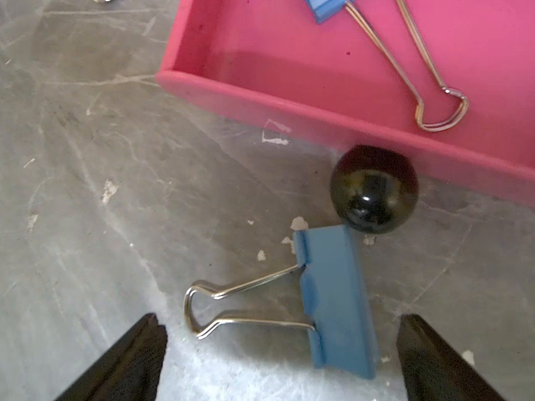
(1) Suppose the image is mirrored so that its left and right trade places. Is the black knob then on the left or right side?
Solution: left
(2) Which way does the black knob travel if it's shoved outward, away from the photo's middle, right or left?
Solution: right
(3) Suppose you tipped the photo onto its side so its top edge faced right. Which of the blue metal binder clip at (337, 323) or the black knob would sit nearer the right edge?
Solution: the black knob
